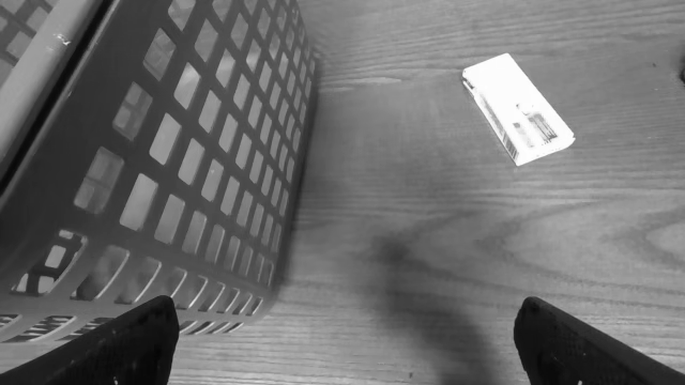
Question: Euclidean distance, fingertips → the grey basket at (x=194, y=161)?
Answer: Straight-line range from the fingertips to the grey basket at (x=194, y=161): 14.0 cm.

